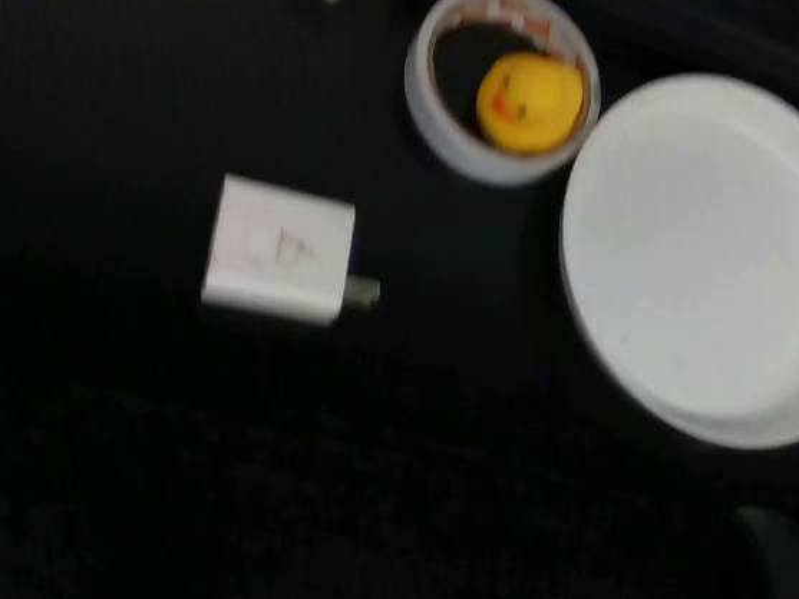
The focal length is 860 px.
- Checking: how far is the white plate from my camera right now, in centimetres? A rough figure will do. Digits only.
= 46
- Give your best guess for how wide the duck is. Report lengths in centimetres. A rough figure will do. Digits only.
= 5
